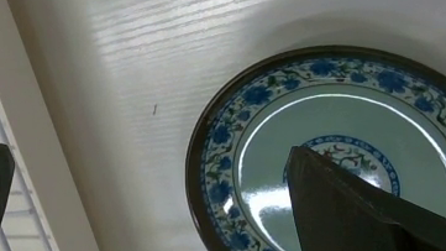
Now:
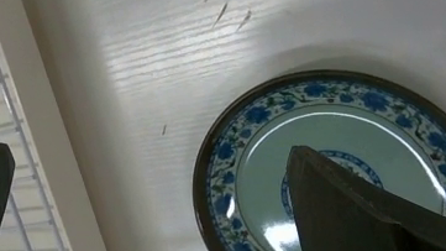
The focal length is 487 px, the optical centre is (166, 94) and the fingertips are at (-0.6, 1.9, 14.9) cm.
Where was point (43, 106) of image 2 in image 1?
[22, 87]
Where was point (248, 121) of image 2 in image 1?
[246, 102]
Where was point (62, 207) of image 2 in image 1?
[42, 191]
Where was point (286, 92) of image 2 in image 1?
[289, 70]
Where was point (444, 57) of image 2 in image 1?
out of view
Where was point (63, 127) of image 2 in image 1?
[44, 107]
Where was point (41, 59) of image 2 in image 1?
[17, 33]
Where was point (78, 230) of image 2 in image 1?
[61, 217]
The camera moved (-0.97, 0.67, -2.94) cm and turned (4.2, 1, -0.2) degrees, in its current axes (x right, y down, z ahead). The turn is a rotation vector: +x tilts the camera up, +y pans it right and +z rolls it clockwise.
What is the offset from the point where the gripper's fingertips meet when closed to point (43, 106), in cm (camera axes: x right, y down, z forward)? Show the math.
In image 1: (22, 87)
Lens distortion: small
Corrected for the turn = (22, 87) rotated by (-4.2, -1, 0.2) degrees = (12, 122)
Disparity in x = 12 - 43 = -31 px
Pixels from centre = 12 - 166 = -154 px
Depth = (focal length * move right - pixels from centre * move ahead) / disparity = (487 * (-0.97) - (-154) * (-2.94)) / (-31) = (-472.39 - 452.76) / (-31) = -925.15 / (-31) = 29.8 cm
Right of the camera = (x - centre x) * depth / focal length = (43 - 166) * 29.8 / 487 = -7.5 cm
Down from the camera = (y - centre y) * depth / focal length = (106 - 94) * 29.8 / 487 = 0.7 cm
From the fingertips = (right, down, depth) - fingertips = (-7.5, 0.7, 29.8) - (-0.6, 1.9, 14.9) = (-6.9, -1.2, 14.9) cm
Between the fingers? no
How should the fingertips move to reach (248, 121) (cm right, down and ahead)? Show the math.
In image 1: (246, 102)
Lens distortion: small
Corrected for the turn = (246, 102) rotated by (-4.2, -1, 0.2) degrees = (237, 138)
Disparity in y = 138 - 121 = 17 px
Pixels from centre = 138 - 94 = 44 px
Depth = (focal length * move down - pixels from centre * move ahead) / disparity = (487 * 0.67 - 44 * (-2.94)) / 17 = (326.29 - (-129.36)) / 17 = 455.65 / 17 = 26.8 cm
Right of the camera = (x - centre x) * depth / focal length = (248 - 166) * 26.8 / 487 = 4.5 cm
Down from the camera = (y - centre y) * depth / focal length = (121 - 94) * 26.8 / 487 = 1.5 cm
From the fingertips = (right, down, depth) - fingertips = (4.5, 1.5, 26.8) - (-0.6, 1.9, 14.9) = (5.1, -0.4, 11.9) cm
Between the fingers? no
